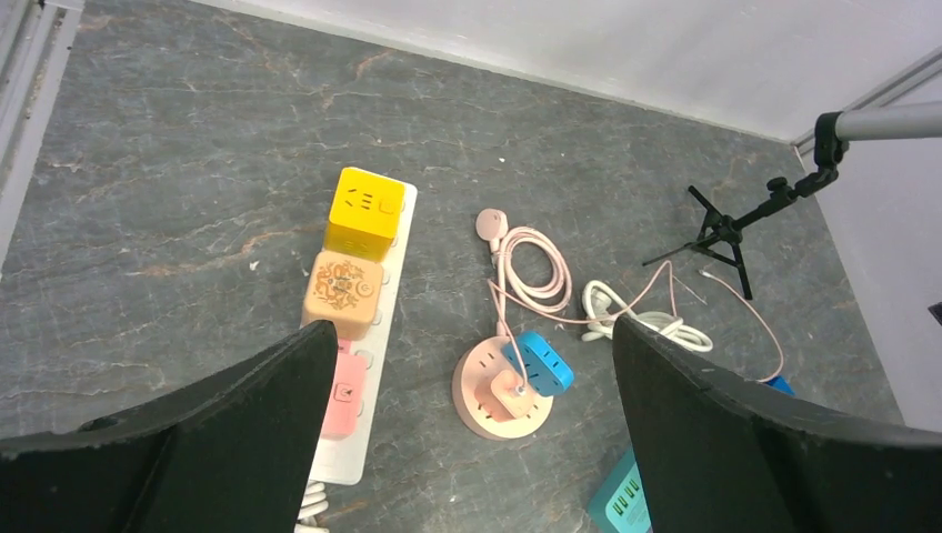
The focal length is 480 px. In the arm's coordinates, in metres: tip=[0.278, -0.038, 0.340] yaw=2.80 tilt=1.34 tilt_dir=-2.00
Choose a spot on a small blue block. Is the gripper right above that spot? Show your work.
Small blue block: pixel (548, 369)
Where the gripper would land: (351, 433)
Error right in the image ~ 0.162 m
Error up in the image ~ 0.057 m
Image right, in the arm's axes = (cos(yaw), sin(yaw)) = (cos(2.80), sin(2.80)) = (-0.942, 0.335)
Image up, in the arm's axes = (-sin(yaw), cos(yaw)) = (-0.335, -0.942)
Move = error right * image right + error up * image up = 0.162 * (-0.942, 0.335) + 0.057 * (-0.335, -0.942) = (-0.172, 0.001) m
Target = tip + move = (0.278, -0.038) + (-0.172, 0.001) = (0.106, -0.037) m
Distance to move = sqrt((-0.172)**2 + 0.001**2) = 0.172 m
Lined up (within 0.02 m)? 0.172 >= 0.02, so no
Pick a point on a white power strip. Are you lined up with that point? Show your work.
White power strip: pixel (341, 454)
Where the gripper would land: (351, 433)
Error right in the image ~ -0.005 m
Error up in the image ~ -0.016 m
Image right, in the arm's axes = (cos(yaw), sin(yaw)) = (cos(2.80), sin(2.80)) = (-0.942, 0.335)
Image up, in the arm's axes = (-sin(yaw), cos(yaw)) = (-0.335, -0.942)
Move = error right * image right + error up * image up = -0.005 * (-0.942, 0.335) + (-0.016) * (-0.335, -0.942) = (0.010, 0.013) m
Target = tip + move = (0.278, -0.038) + (0.010, 0.013) = (0.288, -0.025) m
Distance to move = sqrt(0.010**2 + 0.013**2) = 0.016 m
Lined up (within 0.02 m)? 0.016 < 0.02, so yes
